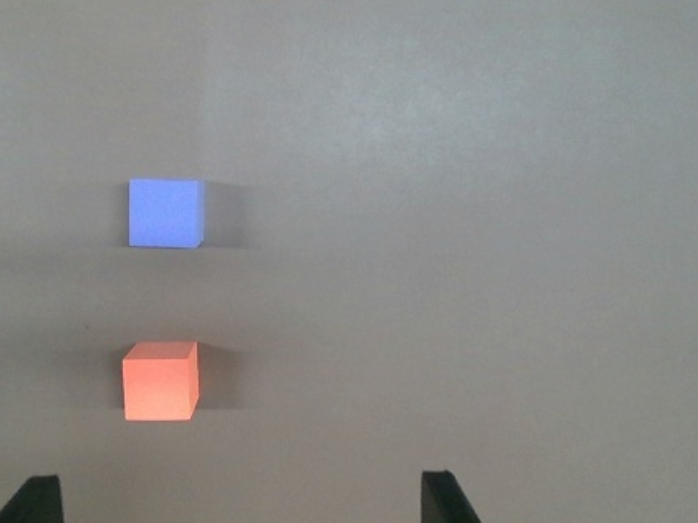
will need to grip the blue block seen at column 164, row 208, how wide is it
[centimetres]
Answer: About 6.5 centimetres
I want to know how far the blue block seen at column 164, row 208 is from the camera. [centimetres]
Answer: About 54.3 centimetres
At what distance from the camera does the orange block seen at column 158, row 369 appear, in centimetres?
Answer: About 56.9 centimetres
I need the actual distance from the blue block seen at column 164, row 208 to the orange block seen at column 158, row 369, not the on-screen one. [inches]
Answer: About 5.9 inches
